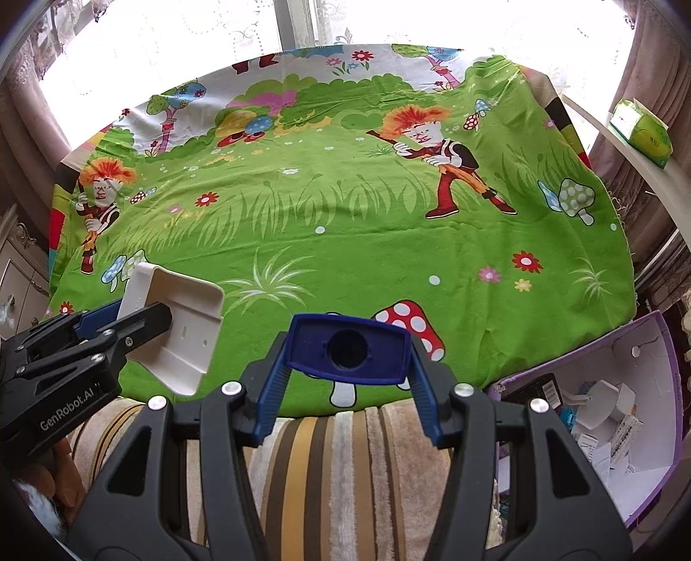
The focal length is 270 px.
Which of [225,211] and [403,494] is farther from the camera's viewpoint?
[225,211]

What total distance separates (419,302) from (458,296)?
0.034m

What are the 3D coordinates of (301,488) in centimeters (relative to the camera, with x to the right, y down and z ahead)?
(-2.3, 10.7, 9.5)

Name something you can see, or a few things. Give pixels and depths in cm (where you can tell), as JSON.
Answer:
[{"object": "green tissue pack", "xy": [644, 132]}, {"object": "green cartoon-print cloth", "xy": [346, 207], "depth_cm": 28.4}, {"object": "striped rug", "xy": [346, 466], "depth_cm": 10.6}, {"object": "purple-edged box", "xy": [654, 420]}]

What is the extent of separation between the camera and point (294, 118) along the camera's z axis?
42.4 cm

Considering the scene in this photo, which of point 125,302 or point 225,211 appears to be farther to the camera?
point 225,211

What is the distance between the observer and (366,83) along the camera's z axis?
42.1 cm

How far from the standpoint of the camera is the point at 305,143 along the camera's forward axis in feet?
1.261

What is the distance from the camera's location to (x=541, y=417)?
55 millimetres

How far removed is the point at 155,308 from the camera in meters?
0.124

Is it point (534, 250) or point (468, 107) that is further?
point (468, 107)

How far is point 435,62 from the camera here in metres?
0.418

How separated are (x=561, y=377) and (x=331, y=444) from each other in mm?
224

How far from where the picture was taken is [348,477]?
0.330 ft

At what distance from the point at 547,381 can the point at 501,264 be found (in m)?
0.125

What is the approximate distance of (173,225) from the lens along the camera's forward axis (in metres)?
0.304

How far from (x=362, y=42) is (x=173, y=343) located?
0.631 metres

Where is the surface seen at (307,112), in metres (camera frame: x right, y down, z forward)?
(-0.076, -0.285, 0.424)
